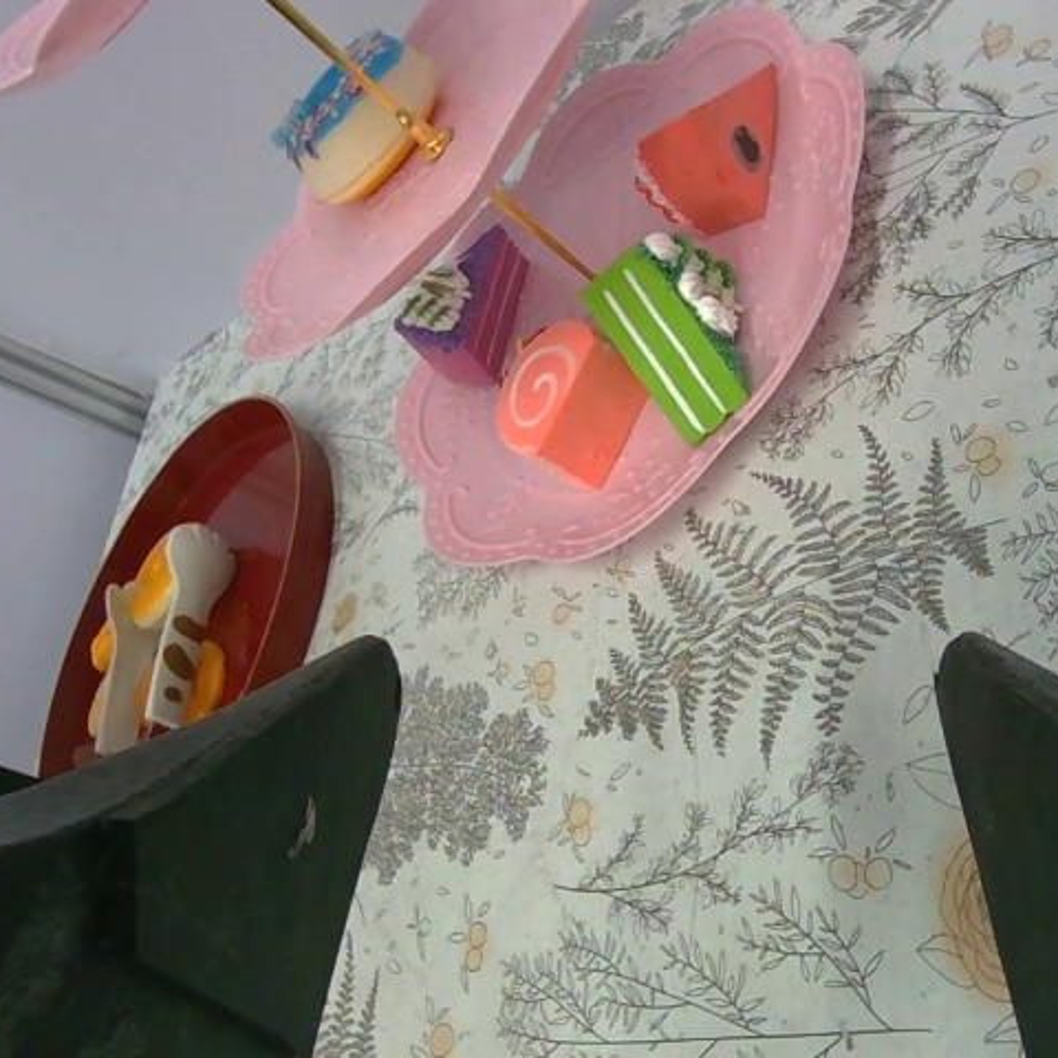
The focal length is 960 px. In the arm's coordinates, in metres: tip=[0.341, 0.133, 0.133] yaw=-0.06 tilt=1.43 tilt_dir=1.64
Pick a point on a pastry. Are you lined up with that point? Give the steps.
Pastry: at (459, 309)
Spot straight below the gripper: (1009, 805)
Gap right in the image ≈ -0.199 m
Gap up in the image ≈ 0.248 m
Image right, in the arm's axes = (cos(yaw), sin(yaw)) = (cos(-0.06), sin(-0.06)) = (0.998, -0.060)
Image up, in the arm's axes = (-sin(yaw), cos(yaw)) = (0.060, 0.998)
Move = gap right · image right + gap up · image up = -0.199 · (0.998, -0.060) + 0.248 · (0.060, 0.998) = (-0.184, 0.259) m
Goal = tip + move = (0.341, 0.133) + (-0.184, 0.259) = (0.157, 0.392) m
Distance to move = √((-0.184)² + 0.259²) = 0.318 m
Lined up (within 0.02 m)? 0.318 ≥ 0.02, so no
